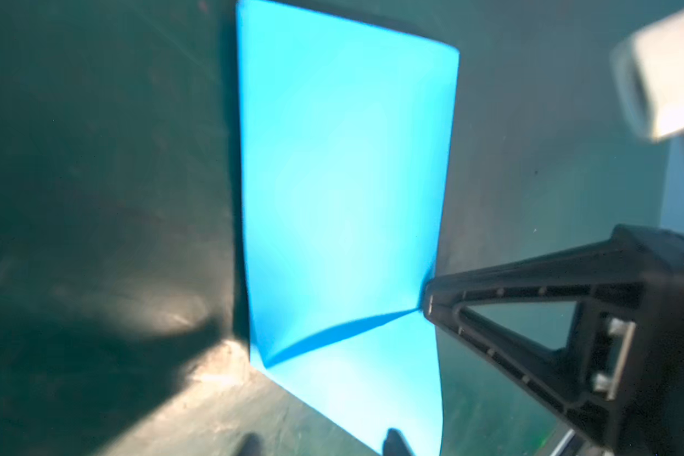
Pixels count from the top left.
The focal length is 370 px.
Using the camera on my hand, how far up or down is the blue paper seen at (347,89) from where I point?

68 mm up

how far sideways is the blue paper from the tool tip

10 mm right

How far forward, along the gripper's axis, is the blue paper from the tips of the jaws?

70 mm

